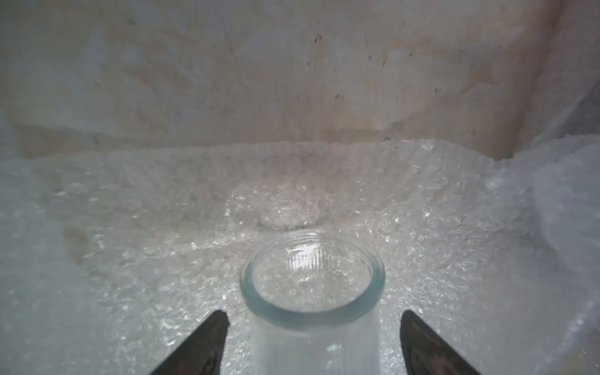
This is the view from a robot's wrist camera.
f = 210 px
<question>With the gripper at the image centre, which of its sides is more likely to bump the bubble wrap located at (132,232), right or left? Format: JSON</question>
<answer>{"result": "left"}</answer>
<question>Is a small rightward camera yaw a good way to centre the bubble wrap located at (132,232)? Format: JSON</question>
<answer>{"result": "no"}</answer>
